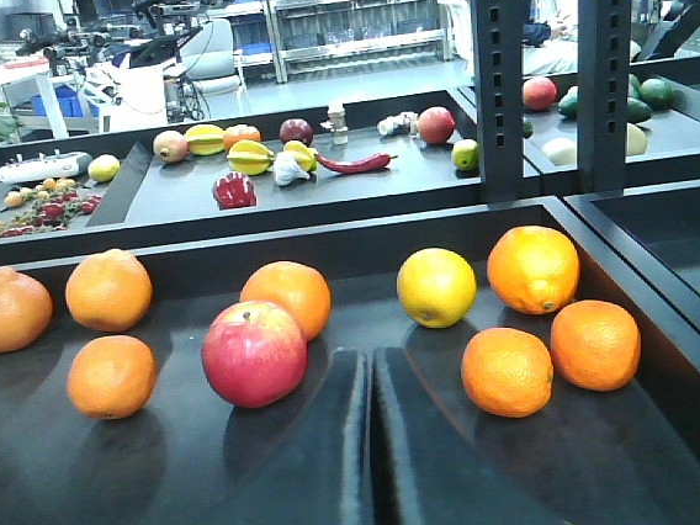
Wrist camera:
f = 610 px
So how far away from us is the black post near (503, 75) in this picture? Answer in m.
Answer: About 0.723 meters.
Depth estimate for the apple near (255, 353), please. Answer in m.
Answer: About 0.534 meters.
Check which of point (308, 165) and point (186, 407) is farther from the camera.
Answer: Point (308, 165).
I need to know which is nearer the camera, point (291, 500) or point (199, 439).
Answer: Point (291, 500).
So how far away from us is point (112, 165) in this picture? Answer in m.
Answer: About 1.388 meters.
